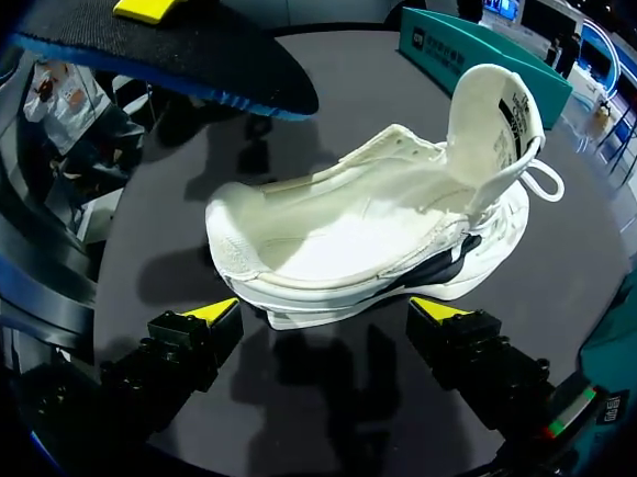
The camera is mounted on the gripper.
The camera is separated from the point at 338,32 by 56.9 cm.
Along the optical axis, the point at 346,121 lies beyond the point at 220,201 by 20.5 cm.
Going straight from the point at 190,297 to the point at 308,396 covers 14.4 cm.
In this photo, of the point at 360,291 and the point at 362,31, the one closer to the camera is the point at 360,291.
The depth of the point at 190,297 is 20.3 cm.
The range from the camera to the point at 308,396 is 15.9 cm.
